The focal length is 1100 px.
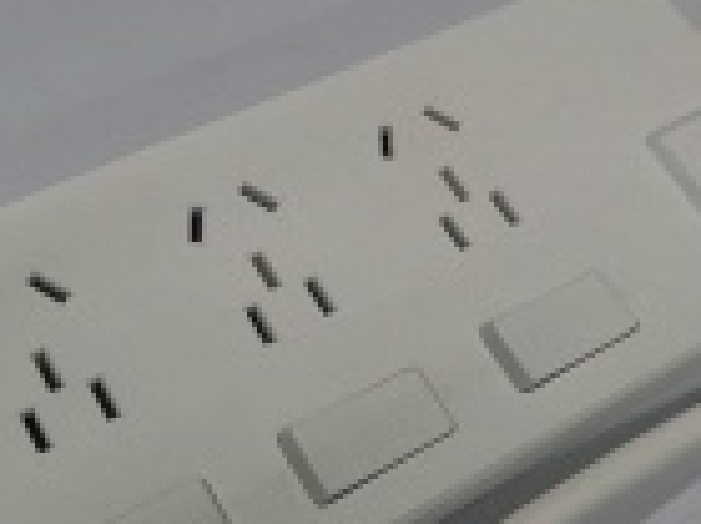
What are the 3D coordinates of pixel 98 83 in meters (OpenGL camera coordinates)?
(-0.058, 0.041, -0.247)

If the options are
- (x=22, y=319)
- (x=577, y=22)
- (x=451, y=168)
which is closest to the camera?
(x=22, y=319)

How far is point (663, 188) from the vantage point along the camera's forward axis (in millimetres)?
229

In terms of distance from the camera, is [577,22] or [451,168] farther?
[577,22]

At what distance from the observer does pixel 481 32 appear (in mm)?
242

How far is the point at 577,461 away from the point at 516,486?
1.6cm

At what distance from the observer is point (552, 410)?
7.93 inches

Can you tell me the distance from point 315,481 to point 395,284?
0.139ft

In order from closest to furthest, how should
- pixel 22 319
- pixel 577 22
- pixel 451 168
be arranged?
1. pixel 22 319
2. pixel 451 168
3. pixel 577 22

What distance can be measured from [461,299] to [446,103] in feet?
0.150

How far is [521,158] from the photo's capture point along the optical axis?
0.227 m

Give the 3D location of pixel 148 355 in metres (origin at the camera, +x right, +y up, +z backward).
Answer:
(-0.036, -0.016, -0.191)

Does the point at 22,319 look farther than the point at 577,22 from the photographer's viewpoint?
No

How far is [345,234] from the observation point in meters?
0.210

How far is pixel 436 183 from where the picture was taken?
0.220 meters

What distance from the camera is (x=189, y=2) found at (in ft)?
0.863

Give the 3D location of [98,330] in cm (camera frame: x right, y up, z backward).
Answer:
(-4.5, -1.2, -19.1)

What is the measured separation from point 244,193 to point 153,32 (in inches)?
2.66

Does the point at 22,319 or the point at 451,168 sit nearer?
the point at 22,319

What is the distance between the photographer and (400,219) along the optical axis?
0.214 m

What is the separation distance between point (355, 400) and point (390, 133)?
5.9cm

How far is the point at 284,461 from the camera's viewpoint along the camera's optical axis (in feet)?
0.613
